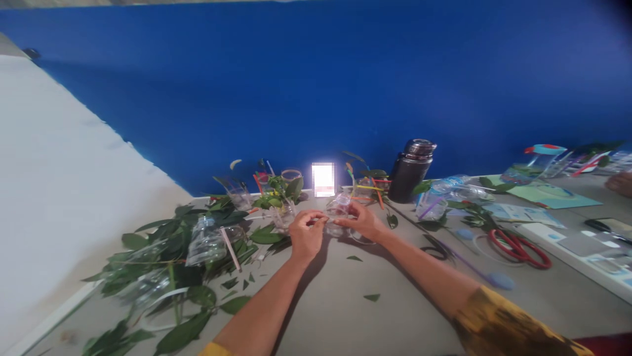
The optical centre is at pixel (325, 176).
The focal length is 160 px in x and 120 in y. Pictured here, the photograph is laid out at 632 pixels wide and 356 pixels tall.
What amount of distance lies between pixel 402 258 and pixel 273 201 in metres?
0.297

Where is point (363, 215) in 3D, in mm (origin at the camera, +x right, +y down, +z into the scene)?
(87, 118, 355)

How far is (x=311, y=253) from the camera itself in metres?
0.301

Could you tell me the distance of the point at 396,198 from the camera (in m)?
0.537

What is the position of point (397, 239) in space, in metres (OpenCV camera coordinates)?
(0.144, 0.166, 0.311)

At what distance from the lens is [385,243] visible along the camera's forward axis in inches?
12.62

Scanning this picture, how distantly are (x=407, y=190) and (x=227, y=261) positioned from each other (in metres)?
0.549

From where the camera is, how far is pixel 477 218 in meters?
0.446

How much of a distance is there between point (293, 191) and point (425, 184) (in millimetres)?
360

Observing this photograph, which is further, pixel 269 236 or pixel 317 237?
pixel 269 236

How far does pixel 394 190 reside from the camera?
52.4cm

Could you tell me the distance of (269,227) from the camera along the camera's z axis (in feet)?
1.470

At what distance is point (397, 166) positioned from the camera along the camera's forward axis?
45.2cm

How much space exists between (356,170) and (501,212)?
0.470 meters

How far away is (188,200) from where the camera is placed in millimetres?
572

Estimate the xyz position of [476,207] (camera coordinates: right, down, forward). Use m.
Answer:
(0.466, 0.125, 0.481)

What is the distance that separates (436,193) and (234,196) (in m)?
0.719

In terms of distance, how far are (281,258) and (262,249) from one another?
0.059m

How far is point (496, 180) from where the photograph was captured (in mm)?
604
